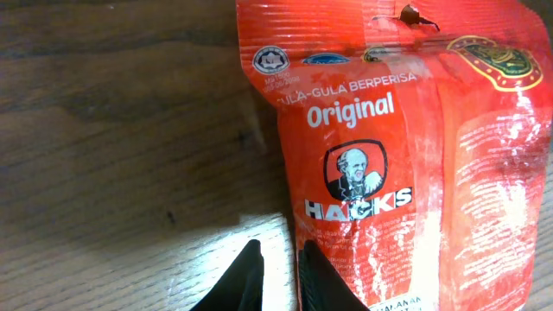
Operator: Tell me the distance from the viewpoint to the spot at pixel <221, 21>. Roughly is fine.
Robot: Approx. 0.09 m
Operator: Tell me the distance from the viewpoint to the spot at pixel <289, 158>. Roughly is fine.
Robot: Approx. 0.08 m
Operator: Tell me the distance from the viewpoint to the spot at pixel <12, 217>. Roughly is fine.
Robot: Approx. 0.09 m
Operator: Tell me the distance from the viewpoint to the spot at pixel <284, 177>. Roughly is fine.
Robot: Approx. 0.11 m
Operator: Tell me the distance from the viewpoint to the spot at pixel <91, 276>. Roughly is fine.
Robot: Approx. 0.10 m
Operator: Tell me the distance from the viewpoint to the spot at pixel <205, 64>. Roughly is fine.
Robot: Approx. 0.09 m
